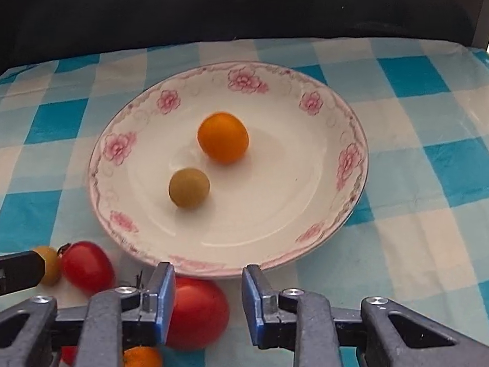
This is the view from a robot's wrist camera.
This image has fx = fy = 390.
How wide is the green fruit, so I know how far to open the claw?
A. 47 millimetres
B. 8 millimetres
C. 15 millimetres
D. 26 millimetres
D
Distance of the floral plate from the lens?
A. 435 millimetres
B. 1418 millimetres
C. 786 millimetres
D. 241 millimetres
D
The blue checked cloth at (x=463, y=186) to the floral plate at (x=307, y=196), how far?
A. 116 millimetres
B. 226 millimetres
A
